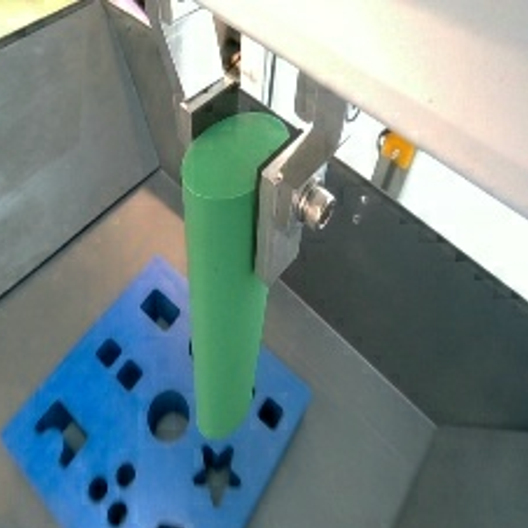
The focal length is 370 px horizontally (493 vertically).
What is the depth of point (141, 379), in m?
0.388
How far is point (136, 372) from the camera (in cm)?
40.8
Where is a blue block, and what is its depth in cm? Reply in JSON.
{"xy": [92, 440], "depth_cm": 35.8}
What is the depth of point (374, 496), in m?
0.393
